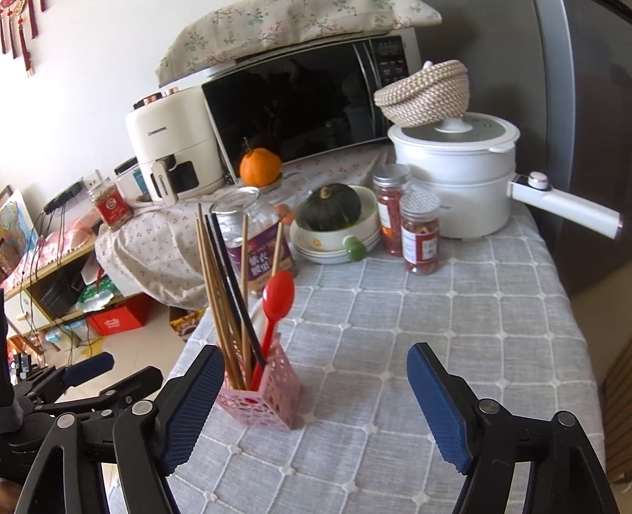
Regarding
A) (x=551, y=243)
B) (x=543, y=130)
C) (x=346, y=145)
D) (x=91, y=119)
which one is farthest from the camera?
(x=91, y=119)

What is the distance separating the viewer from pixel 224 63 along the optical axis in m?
0.477

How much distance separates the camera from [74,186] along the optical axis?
836mm

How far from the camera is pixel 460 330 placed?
0.353 metres

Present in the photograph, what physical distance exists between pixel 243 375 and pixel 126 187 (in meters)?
0.760

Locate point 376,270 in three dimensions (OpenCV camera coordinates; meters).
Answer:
(0.095, 0.006, 0.482)

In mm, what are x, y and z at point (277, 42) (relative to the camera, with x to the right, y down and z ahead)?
(-82, -446, 461)

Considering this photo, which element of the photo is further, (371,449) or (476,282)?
(476,282)

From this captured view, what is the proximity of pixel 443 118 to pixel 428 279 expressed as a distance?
26.3cm

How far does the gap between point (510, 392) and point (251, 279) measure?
1.336ft

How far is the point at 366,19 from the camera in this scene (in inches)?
17.17

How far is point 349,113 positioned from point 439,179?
0.989 ft

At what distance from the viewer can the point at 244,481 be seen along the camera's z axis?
26.2 centimetres

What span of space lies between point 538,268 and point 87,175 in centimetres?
138.7

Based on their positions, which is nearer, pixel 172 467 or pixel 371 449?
pixel 172 467

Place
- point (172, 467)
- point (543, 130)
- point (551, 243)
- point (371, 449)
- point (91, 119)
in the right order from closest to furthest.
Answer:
point (172, 467) → point (371, 449) → point (543, 130) → point (551, 243) → point (91, 119)

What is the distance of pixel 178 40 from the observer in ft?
1.346

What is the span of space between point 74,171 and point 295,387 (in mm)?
1190

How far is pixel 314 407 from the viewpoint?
326 millimetres

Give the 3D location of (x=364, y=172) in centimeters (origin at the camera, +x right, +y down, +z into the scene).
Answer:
(11.7, -23.9, 71.5)

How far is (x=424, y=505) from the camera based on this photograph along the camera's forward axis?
201mm

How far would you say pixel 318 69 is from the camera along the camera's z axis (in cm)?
52.3

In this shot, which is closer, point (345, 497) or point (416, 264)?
point (345, 497)
